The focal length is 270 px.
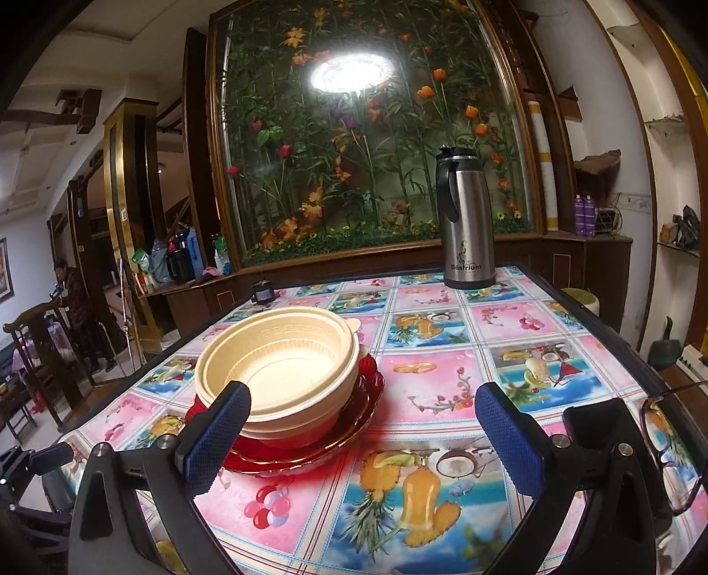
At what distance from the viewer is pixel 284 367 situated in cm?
27.0

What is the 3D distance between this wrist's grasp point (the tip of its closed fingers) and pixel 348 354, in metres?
0.081

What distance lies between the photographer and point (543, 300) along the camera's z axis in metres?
0.441

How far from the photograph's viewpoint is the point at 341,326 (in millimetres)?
247

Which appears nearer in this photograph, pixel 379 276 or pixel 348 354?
pixel 348 354

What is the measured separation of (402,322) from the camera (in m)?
0.467

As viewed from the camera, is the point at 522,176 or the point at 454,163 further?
the point at 522,176

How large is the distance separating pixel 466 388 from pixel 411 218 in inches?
49.43

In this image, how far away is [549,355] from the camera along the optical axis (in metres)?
0.286

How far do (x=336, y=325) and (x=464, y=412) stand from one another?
0.153m

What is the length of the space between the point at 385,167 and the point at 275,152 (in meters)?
0.650

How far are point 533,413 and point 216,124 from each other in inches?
78.63

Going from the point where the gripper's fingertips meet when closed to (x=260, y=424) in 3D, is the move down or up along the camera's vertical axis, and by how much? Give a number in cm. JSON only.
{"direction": "down", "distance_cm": 4.8}

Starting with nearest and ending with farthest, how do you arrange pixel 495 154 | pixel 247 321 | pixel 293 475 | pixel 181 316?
pixel 293 475 < pixel 247 321 < pixel 495 154 < pixel 181 316

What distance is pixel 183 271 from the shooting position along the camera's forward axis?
1.594 m

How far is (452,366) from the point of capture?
319 mm

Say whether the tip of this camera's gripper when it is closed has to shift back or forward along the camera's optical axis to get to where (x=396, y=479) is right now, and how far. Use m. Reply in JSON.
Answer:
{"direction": "forward", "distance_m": 0.055}

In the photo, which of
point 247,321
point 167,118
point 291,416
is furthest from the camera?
point 167,118

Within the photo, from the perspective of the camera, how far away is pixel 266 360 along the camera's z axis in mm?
278

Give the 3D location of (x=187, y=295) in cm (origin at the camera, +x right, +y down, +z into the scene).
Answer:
(-114.1, -6.2, 152.7)

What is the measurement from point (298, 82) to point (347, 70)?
11.90 inches

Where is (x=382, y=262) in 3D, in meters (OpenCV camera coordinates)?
(0.109, -0.218, 1.396)

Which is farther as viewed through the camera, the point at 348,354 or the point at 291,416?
the point at 348,354

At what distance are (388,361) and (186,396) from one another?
0.308m

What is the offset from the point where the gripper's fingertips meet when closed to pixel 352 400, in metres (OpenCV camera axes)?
(-0.009, 0.056, 0.123)

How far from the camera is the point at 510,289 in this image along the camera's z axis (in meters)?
0.525

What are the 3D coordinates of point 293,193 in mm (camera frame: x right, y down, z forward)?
(-390, -637, 1437)
